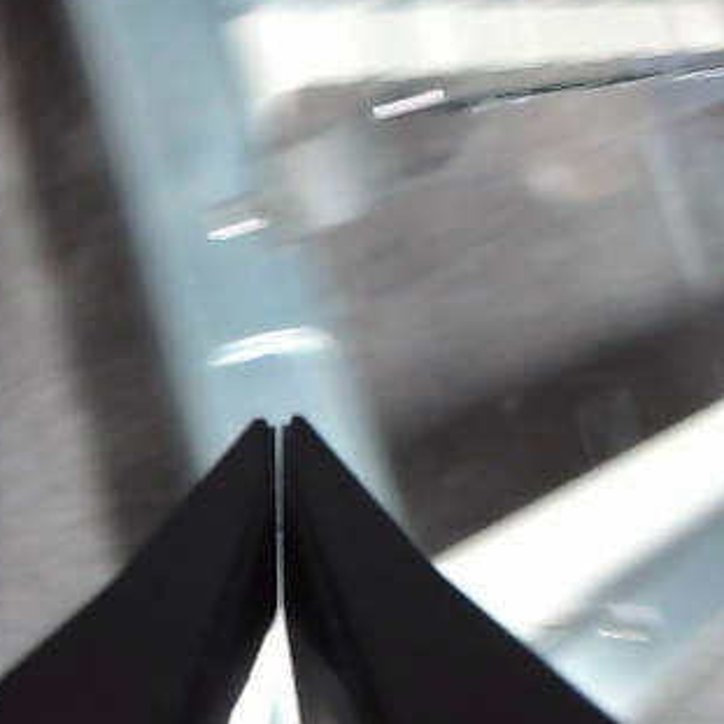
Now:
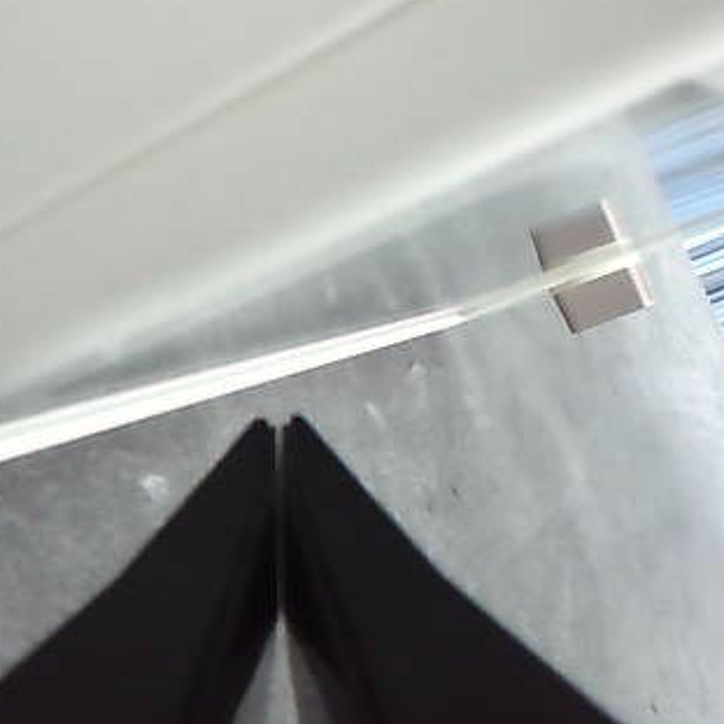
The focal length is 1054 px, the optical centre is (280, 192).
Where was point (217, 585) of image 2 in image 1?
on the gripper
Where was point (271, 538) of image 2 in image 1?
on the gripper
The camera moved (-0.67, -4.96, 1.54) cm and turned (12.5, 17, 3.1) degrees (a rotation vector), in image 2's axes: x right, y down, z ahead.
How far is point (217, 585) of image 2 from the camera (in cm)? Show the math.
Same point in image 1: it moves with the camera, so can't triangulate
Depth ≈ 8.4 cm
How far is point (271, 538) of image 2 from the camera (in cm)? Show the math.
Same point in image 1: it moves with the camera, so can't triangulate
Depth ≈ 10.6 cm
